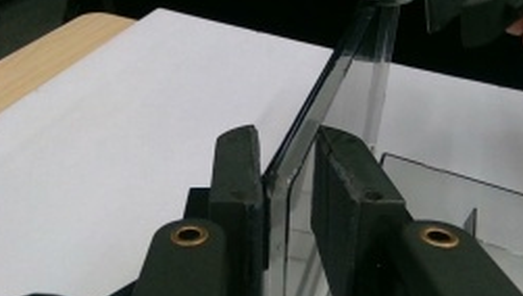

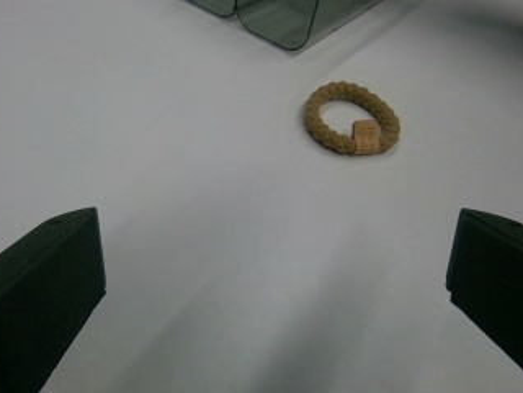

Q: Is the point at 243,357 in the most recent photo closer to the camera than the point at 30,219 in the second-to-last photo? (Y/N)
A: Y
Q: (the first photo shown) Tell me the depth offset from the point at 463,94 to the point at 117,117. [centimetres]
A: -6.3 cm
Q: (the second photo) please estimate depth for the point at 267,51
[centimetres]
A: 23.9 cm
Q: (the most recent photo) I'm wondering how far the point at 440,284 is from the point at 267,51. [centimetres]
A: 17.6 cm
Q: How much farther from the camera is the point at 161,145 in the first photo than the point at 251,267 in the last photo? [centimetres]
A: 19.9 cm
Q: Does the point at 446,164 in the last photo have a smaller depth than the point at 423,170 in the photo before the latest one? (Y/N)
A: Y
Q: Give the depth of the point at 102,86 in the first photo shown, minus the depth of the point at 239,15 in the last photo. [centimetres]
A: 13.7 cm
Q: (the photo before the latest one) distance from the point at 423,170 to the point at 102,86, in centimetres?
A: 27.2 cm
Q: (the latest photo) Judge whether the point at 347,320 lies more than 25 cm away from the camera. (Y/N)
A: N
